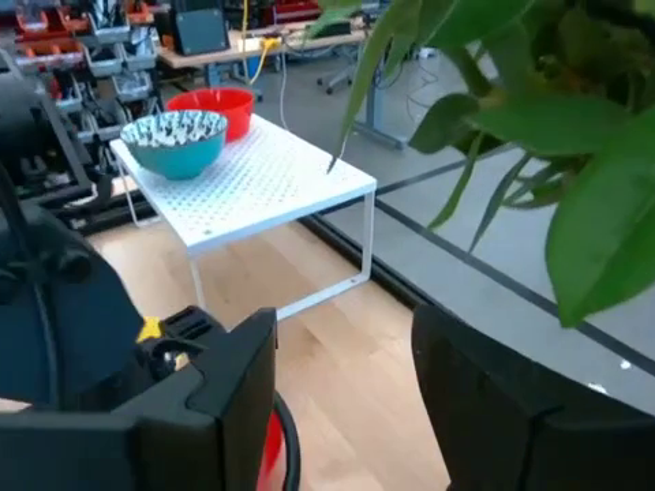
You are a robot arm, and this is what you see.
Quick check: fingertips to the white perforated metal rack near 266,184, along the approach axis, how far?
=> 0.384 metres
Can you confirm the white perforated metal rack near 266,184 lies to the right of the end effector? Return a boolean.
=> false
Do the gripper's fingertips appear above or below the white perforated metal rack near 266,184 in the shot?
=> below
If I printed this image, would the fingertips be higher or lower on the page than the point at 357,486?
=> higher
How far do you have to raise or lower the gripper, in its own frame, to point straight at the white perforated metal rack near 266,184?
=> down: 0.050 metres
